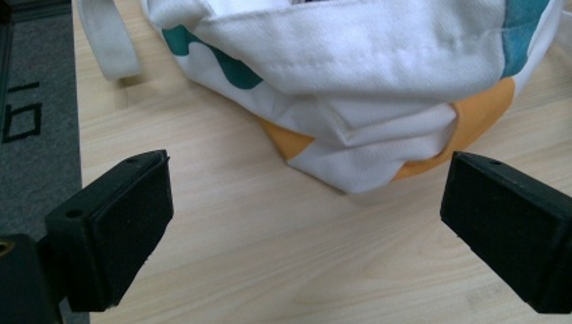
[request] Which would the camera see as farther away: the tote bag located at 363,88 or the spot at 327,284?
[reply] The spot at 327,284.
[request] Which would the camera see as farther away: the spot at 112,38 or the spot at 440,76?
[reply] The spot at 112,38.
[request] Which would the camera see as farther away: the spot at 234,255 or the spot at 552,293?
[reply] The spot at 234,255.
[request] In this picture, how far from the camera is the spot at 285,290?
[reply] 16.8 centimeters.
